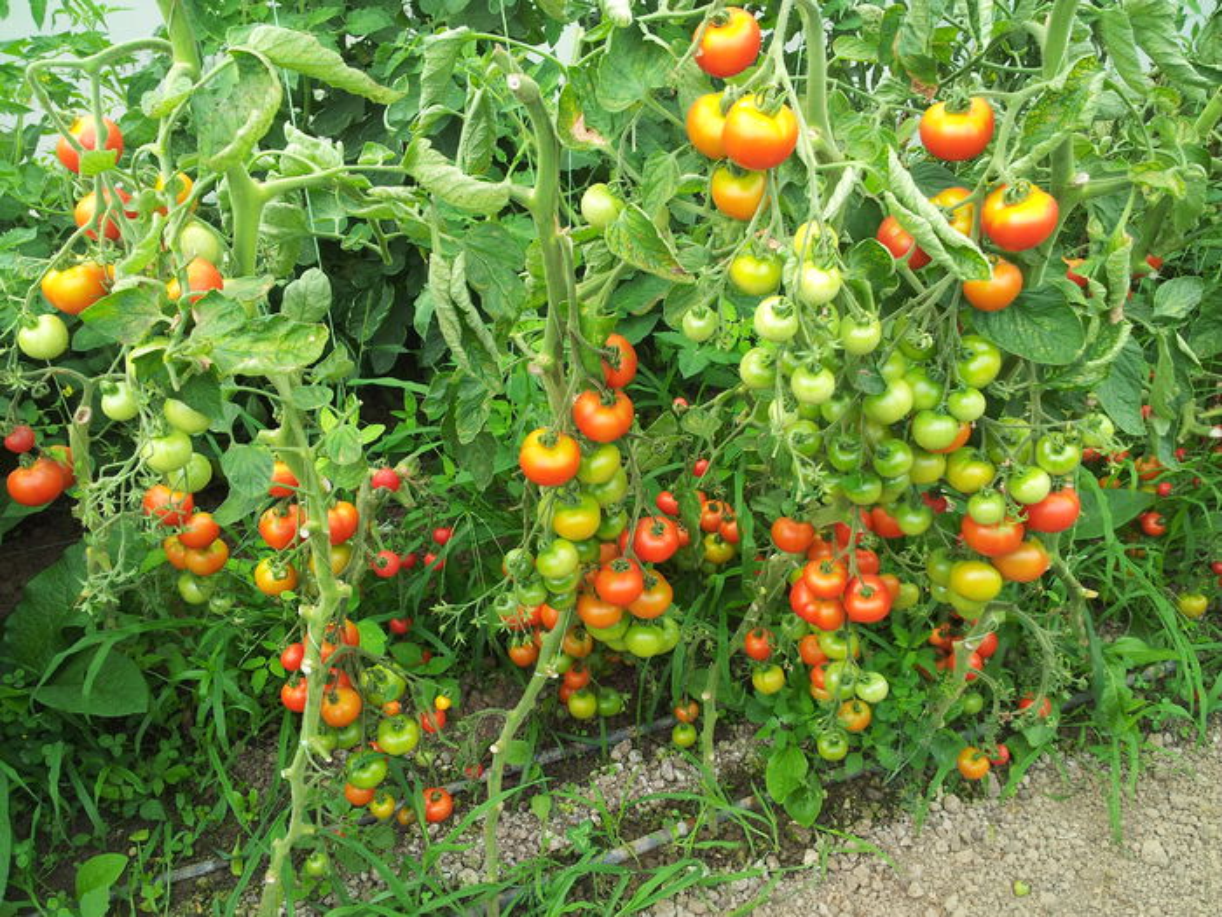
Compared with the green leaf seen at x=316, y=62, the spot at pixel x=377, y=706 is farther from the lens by 456 mm.
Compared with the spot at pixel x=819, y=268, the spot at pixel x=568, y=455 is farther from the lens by 221 mm.
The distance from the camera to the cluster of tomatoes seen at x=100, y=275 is 998 mm.
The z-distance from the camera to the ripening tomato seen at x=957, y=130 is 1064 mm.
